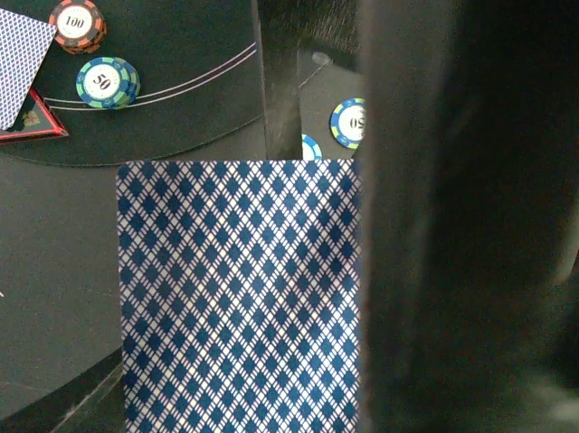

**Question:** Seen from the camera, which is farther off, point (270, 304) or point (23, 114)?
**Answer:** Point (23, 114)

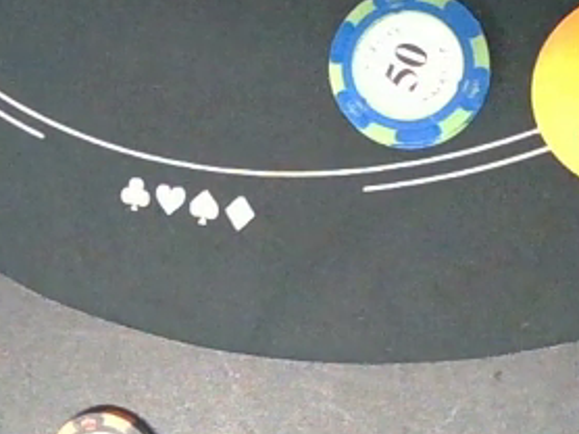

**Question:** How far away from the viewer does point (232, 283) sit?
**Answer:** 23.3 cm

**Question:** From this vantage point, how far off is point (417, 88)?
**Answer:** 20.6 cm

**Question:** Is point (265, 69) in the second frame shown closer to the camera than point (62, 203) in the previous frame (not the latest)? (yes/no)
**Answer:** Yes

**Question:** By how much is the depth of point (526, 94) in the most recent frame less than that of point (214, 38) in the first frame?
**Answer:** 7.2 cm

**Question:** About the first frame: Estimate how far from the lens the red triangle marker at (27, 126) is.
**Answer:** 26.7 cm

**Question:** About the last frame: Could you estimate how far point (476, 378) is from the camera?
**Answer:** 22.0 cm

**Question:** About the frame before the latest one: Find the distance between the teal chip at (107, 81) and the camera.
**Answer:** 26.5 cm

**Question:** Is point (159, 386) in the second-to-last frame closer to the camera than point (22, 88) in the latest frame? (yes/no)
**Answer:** Yes

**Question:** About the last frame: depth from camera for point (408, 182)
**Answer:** 21.7 cm

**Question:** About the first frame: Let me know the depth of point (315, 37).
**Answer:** 9.4 cm

